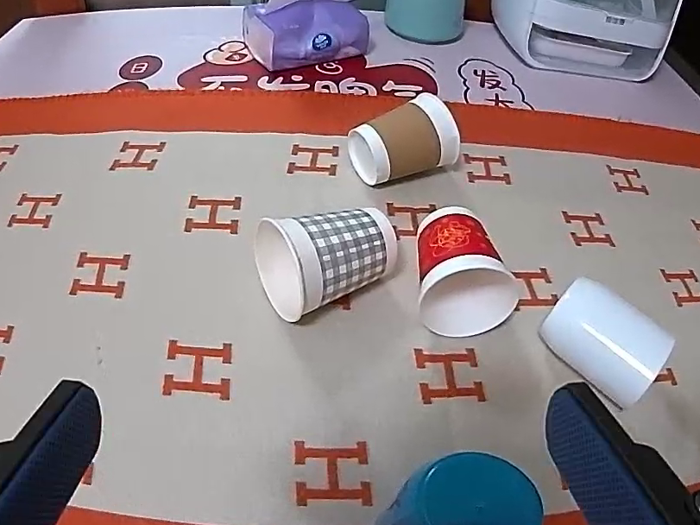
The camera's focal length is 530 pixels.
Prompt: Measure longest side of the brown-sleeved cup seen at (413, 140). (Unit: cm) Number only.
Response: 10

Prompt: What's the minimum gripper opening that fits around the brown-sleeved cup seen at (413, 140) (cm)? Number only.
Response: 6

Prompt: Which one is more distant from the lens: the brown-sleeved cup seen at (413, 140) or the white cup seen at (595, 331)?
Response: brown-sleeved cup

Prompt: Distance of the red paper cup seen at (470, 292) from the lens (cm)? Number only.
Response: 37

